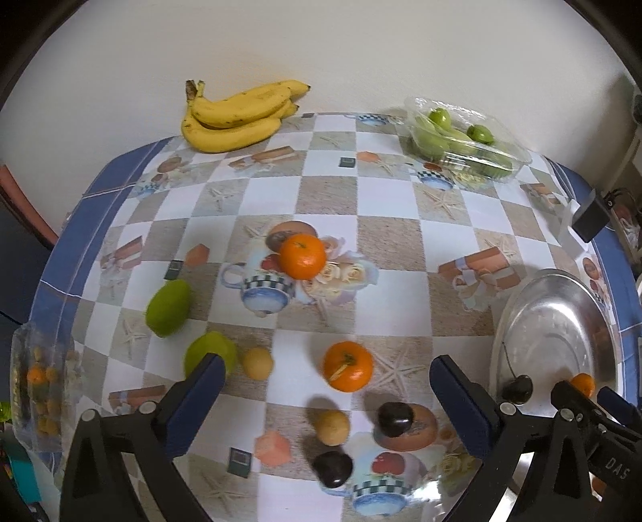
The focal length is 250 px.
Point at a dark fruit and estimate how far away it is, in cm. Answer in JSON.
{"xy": [395, 417], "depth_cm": 14.5}
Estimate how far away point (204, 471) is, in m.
0.142
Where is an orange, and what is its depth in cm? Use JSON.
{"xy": [346, 361], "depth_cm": 15.5}
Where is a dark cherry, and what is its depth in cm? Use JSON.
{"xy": [518, 390], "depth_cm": 14.5}
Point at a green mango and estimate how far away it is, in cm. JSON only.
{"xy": [168, 308], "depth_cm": 18.1}
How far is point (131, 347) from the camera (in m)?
0.192
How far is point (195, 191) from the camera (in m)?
0.281
